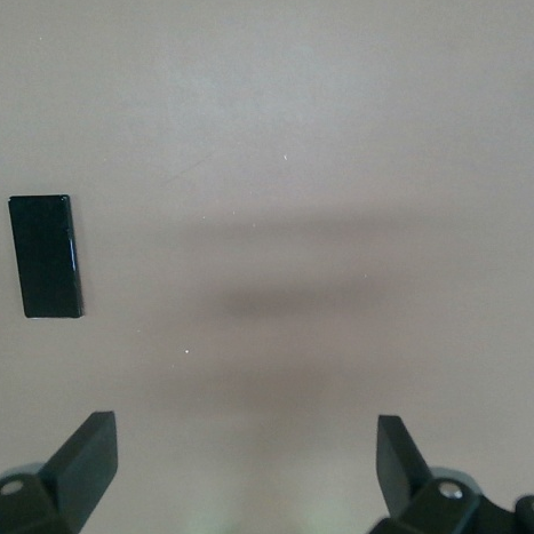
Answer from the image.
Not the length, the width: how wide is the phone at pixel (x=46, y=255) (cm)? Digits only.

7.5

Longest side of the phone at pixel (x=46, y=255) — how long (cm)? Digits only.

15.6

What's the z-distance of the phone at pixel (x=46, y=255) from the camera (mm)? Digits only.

551

